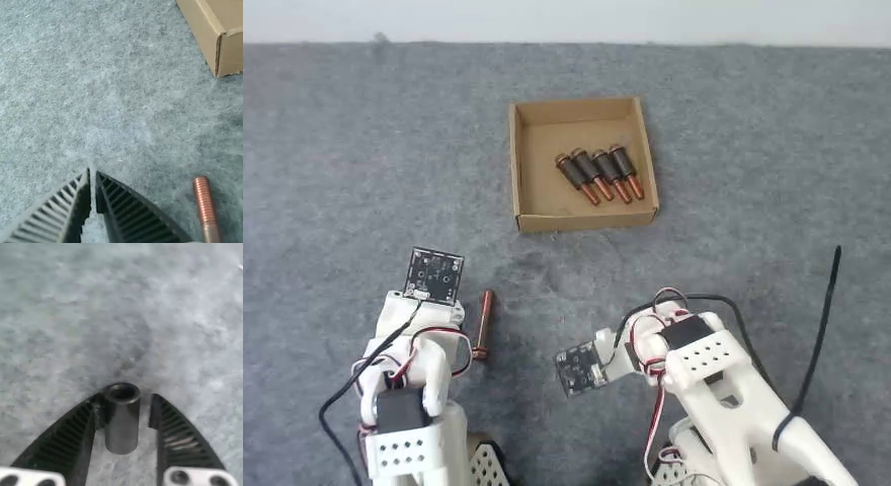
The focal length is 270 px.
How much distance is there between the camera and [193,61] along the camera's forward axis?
195mm

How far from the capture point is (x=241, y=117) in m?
0.168

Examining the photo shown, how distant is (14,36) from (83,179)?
19.6cm

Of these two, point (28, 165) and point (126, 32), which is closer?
point (28, 165)

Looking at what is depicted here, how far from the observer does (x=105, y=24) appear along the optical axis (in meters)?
0.238

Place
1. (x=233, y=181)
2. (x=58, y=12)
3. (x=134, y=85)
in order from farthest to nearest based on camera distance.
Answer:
(x=58, y=12)
(x=134, y=85)
(x=233, y=181)

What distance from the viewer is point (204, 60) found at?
194mm

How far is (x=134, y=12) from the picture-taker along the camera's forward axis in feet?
0.771

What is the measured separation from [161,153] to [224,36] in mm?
76

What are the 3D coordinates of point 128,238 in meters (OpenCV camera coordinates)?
(0.002, 0.037, 0.084)

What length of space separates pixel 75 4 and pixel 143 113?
0.463ft

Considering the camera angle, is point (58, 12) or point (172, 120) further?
point (58, 12)

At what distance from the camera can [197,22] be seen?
184 mm

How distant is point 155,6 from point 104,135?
4.81 inches

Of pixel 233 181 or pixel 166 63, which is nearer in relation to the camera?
pixel 233 181

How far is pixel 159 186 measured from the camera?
16.1 cm

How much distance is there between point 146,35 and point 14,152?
13.6 centimetres

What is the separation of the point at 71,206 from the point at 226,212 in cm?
9.2

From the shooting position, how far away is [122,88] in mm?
198

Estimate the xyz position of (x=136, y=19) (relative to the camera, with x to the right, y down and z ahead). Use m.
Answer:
(0.013, -0.086, 0.231)

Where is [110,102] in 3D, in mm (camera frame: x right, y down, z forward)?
(-8, -13, 194)

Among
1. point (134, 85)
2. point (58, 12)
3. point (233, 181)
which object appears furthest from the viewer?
point (58, 12)

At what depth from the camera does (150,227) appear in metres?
0.088
